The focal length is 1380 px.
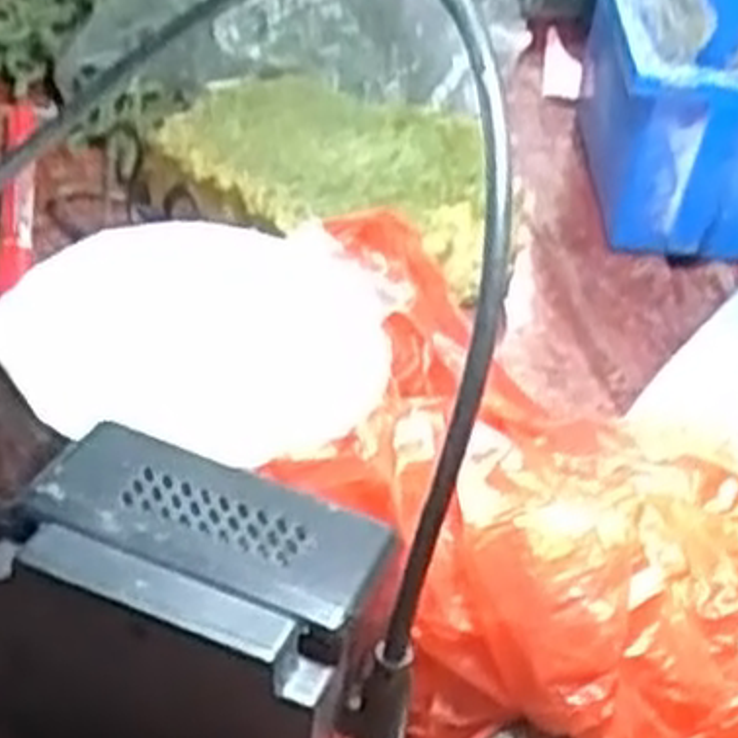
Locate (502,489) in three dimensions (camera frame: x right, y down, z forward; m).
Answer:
(0.031, 0.028, 0.323)

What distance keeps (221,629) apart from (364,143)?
24.1cm

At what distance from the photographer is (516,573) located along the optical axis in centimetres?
31.3

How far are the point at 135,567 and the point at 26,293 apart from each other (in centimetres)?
11.2

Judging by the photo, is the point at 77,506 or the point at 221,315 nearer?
the point at 77,506

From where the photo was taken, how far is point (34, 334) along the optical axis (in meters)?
0.378

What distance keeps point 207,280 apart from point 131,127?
0.400 feet

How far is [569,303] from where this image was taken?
0.504m

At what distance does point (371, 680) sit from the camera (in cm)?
29.8

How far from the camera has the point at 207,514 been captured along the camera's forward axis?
0.988 feet

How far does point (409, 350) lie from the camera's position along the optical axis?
0.396 meters

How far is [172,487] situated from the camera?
0.996 feet

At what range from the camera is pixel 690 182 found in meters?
0.505

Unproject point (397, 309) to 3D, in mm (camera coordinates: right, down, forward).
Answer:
(8, -16, 390)

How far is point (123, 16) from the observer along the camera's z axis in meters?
0.527

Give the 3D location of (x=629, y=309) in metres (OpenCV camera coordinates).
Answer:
(0.096, -0.022, 0.506)

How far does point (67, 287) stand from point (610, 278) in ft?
0.699

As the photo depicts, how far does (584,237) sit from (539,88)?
0.412 feet
